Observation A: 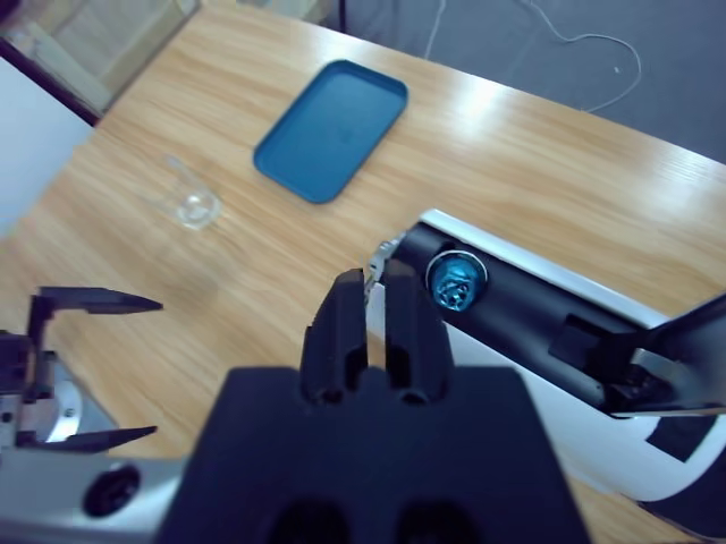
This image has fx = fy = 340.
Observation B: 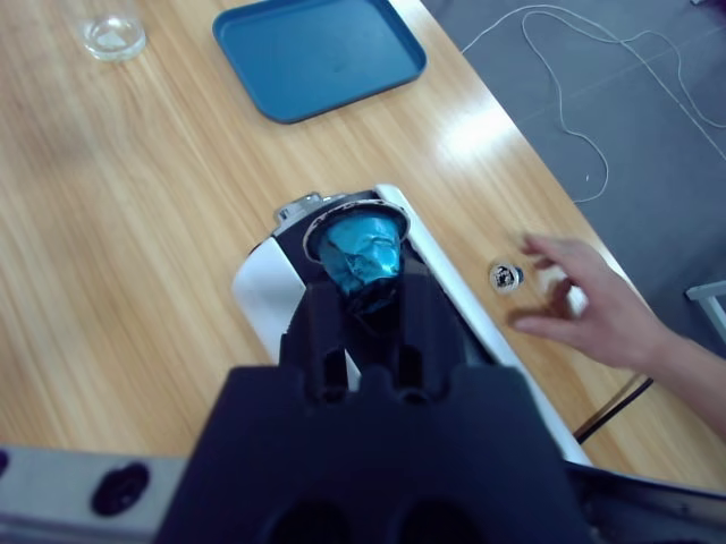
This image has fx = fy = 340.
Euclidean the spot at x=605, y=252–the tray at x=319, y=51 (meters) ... 0.454
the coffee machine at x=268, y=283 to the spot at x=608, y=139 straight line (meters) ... 1.986
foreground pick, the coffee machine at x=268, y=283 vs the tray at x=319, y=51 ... coffee machine
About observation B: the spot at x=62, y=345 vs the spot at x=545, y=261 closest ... spot at x=62, y=345
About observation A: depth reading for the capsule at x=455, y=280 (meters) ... 0.193
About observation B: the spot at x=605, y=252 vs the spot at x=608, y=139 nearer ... spot at x=605, y=252
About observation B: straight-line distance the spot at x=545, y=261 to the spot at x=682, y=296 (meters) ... 1.553
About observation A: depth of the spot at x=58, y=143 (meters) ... 0.676
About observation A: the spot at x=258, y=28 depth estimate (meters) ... 0.649
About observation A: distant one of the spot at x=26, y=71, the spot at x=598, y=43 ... spot at x=598, y=43
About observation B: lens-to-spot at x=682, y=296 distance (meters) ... 1.439
